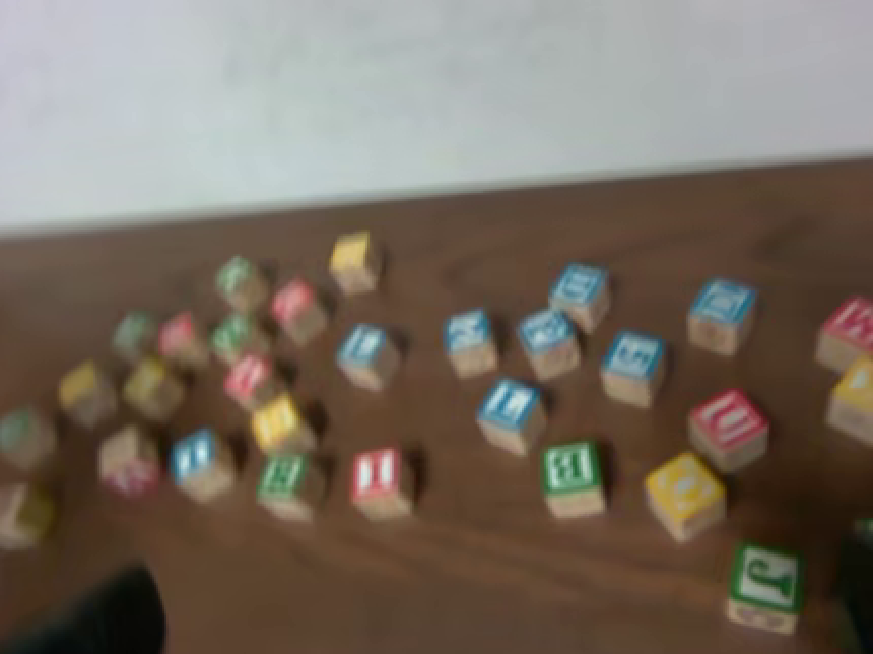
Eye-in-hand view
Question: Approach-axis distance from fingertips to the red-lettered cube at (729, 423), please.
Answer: Roughly 24.2 centimetres ahead of the tips.

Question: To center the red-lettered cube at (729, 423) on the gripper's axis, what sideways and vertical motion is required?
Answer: Shift 13.7 centimetres right and 11.0 centimetres down.

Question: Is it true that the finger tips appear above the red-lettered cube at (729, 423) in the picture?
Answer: No.

